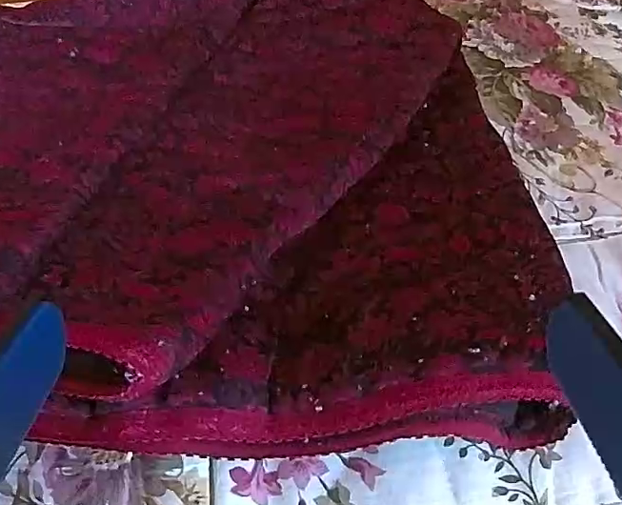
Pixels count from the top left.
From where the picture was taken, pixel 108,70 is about 0.35 m away.
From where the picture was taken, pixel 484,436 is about 0.23 m away.
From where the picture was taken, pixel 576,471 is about 0.24 m away.
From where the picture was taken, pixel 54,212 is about 0.24 m away.
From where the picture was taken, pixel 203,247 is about 0.25 m away.
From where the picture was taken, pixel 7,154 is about 0.29 m away.
